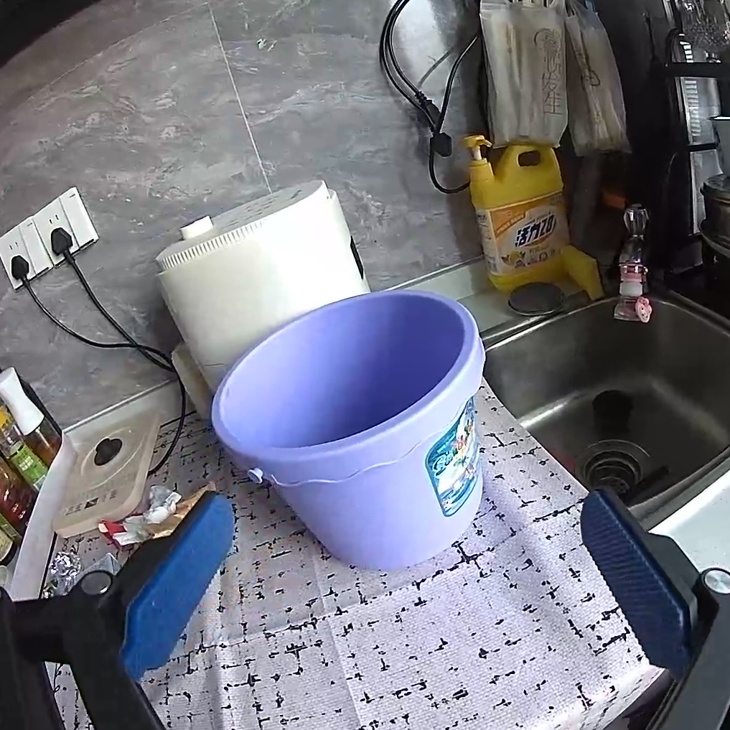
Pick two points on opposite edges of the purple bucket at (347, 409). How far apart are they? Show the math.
Physical span ≈ 22.1 cm
Opposite edges: (286, 325), (478, 506)
Span in the image = √((478 − 286)² + (506 − 325)²) = 264 px
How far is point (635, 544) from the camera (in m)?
0.080
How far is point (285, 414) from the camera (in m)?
0.375
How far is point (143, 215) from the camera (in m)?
0.513
